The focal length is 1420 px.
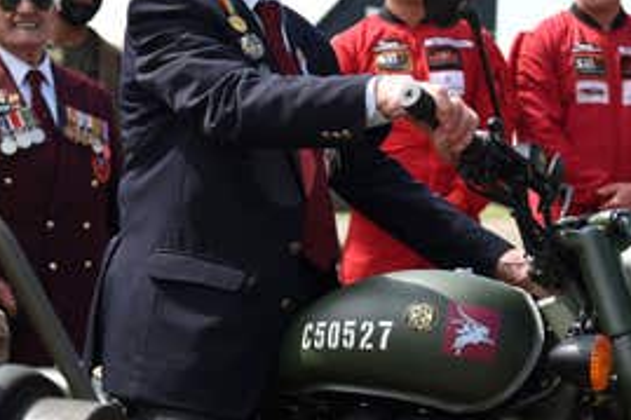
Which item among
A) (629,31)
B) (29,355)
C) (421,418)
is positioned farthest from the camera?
(629,31)

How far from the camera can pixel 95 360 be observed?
9.13ft

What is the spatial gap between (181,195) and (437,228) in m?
0.61

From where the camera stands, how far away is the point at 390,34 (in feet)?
18.2

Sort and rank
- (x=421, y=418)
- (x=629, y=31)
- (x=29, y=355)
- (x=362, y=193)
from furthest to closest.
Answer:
1. (x=629, y=31)
2. (x=29, y=355)
3. (x=362, y=193)
4. (x=421, y=418)

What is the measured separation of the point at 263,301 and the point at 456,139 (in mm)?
559

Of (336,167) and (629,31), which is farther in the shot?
(629,31)

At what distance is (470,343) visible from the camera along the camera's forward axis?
2.39 metres

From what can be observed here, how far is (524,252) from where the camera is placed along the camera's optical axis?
2.69 meters

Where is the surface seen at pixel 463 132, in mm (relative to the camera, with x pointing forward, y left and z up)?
(2251, -233, 123)

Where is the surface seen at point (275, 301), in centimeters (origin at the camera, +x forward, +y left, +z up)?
(264, 7, -17)

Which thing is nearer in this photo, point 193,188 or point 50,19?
point 193,188

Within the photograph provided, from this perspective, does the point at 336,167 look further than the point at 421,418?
Yes

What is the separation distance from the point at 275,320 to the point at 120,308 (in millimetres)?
297

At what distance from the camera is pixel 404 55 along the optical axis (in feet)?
18.0

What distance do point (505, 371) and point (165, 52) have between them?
85cm

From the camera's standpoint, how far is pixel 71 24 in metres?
5.04

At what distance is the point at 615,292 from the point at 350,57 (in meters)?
3.31

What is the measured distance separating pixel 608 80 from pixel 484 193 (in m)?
3.22

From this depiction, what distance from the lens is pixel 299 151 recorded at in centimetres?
278

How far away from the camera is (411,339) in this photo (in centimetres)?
240

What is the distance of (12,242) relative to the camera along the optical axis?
208 centimetres

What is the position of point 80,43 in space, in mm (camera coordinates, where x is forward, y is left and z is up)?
(5162, 858, 609)
